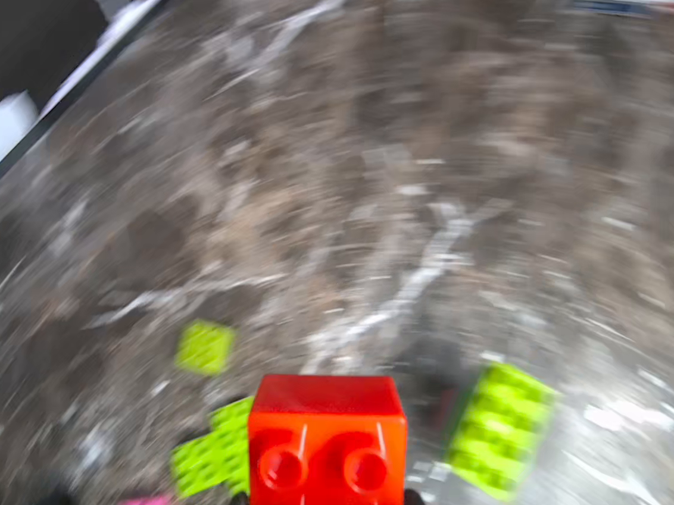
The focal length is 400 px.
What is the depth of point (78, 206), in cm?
36.9
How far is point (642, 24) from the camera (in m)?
0.377
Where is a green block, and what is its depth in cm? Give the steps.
Pixel: (502, 422)
Endpoints: (476, 485), (525, 374)
Apparent size = √((525 − 476)² + (485 − 374)²) = 121 px
Physical size ≈ 6.4 cm
Depth = focal length × physical size / apparent size = 400 × 6.4 / 121 = 21.2 cm
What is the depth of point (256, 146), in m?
0.373
